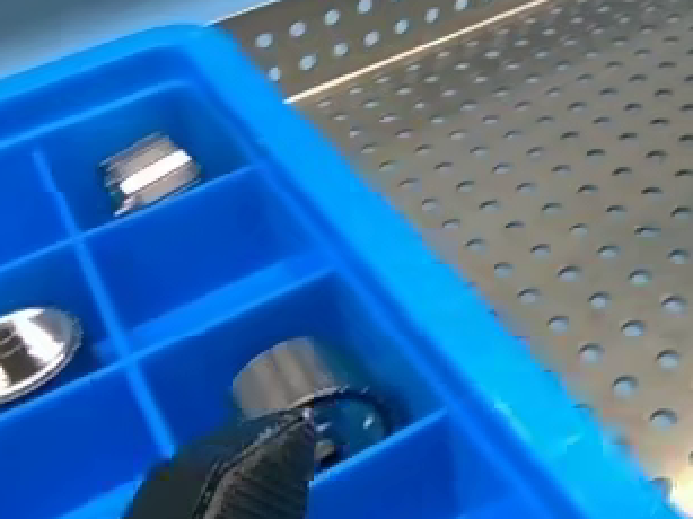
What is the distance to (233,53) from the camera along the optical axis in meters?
0.279

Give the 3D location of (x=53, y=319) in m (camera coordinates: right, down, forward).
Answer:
(-0.075, 0.016, 0.245)

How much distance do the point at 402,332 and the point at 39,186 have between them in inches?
5.95

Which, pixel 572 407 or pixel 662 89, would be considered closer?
pixel 572 407

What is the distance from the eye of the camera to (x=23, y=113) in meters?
0.283

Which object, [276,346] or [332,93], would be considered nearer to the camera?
[276,346]

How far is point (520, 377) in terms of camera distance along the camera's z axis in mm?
155

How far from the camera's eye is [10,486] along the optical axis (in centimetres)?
21.2

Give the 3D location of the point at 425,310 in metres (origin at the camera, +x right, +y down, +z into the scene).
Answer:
(0.016, 0.010, 0.174)

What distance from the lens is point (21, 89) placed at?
0.282 m

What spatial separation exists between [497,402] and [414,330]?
1.18 inches

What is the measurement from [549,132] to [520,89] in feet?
0.104

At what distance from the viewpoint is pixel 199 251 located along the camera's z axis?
0.870ft

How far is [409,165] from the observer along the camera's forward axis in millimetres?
307

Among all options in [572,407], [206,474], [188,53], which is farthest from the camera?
[188,53]

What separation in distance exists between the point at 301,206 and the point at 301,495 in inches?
5.09

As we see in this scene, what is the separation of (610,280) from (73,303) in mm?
147

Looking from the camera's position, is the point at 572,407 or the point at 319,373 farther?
the point at 319,373

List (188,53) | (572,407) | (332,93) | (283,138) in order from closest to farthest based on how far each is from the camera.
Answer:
(572,407)
(283,138)
(188,53)
(332,93)

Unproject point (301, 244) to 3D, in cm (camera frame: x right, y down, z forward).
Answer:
(-1.1, -0.4, 24.1)

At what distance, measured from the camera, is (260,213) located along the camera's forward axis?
27.0 centimetres

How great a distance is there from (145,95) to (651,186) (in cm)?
16.1

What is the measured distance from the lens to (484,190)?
0.951 feet
